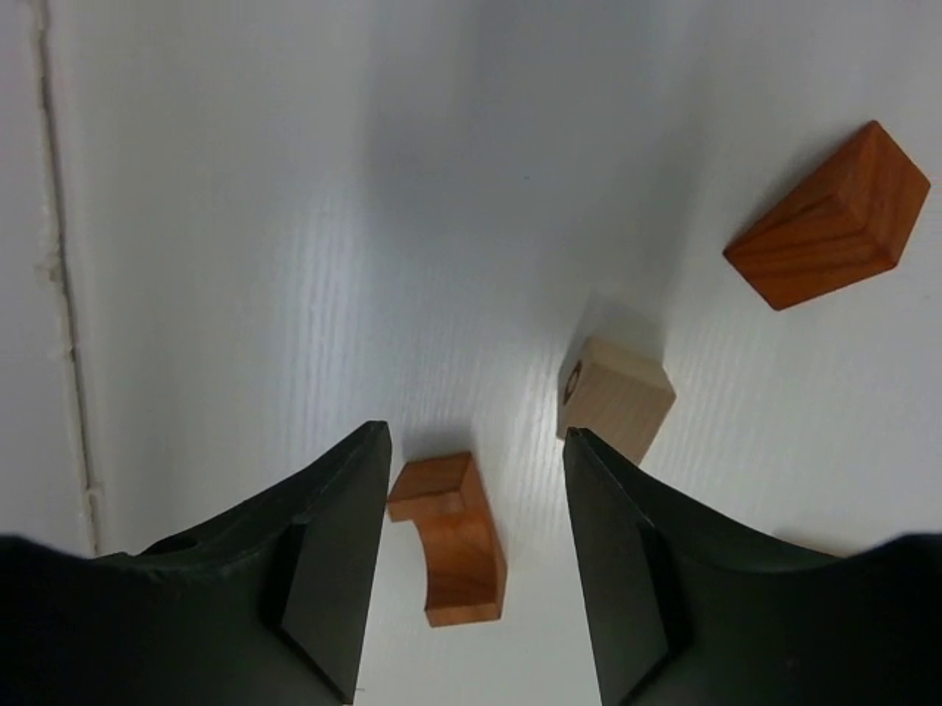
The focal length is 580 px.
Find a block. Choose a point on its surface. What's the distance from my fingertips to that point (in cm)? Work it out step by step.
Where the fingertips would meet: pixel (470, 444), depth ≈ 14.9 cm
Block: pixel (839, 231), depth ≈ 16.6 cm
Ahead = object depth - fingertip depth = 16.6 - 14.9 = 1.7 cm
Right of the fingertips ≈ 10.6 cm
Down from the fingertips ≈ -5.9 cm
Total distance = √(ahead² + right² + down²) = √(1.7² + 10.6² + (-5.9)²) = 12.2 cm
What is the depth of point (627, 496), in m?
0.097
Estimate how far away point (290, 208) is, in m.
0.212
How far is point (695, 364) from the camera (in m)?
0.210
